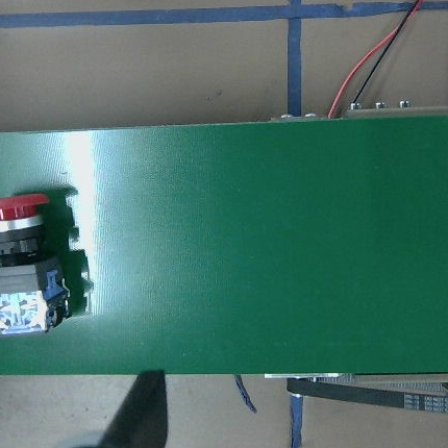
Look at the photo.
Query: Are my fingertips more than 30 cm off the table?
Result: No.
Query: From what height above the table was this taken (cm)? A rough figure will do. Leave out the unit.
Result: 36
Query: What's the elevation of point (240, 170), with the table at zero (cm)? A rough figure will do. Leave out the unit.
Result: 7
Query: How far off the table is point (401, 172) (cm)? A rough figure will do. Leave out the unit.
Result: 7
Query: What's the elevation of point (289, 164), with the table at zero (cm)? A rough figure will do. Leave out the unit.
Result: 7
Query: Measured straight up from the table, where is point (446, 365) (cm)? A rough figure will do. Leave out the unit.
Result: 7
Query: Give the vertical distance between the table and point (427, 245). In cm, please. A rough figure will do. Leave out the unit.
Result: 7
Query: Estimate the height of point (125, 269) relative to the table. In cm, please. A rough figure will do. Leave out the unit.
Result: 7
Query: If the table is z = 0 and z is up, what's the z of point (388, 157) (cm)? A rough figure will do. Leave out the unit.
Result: 7
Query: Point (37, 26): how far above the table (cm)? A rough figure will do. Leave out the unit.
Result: 0
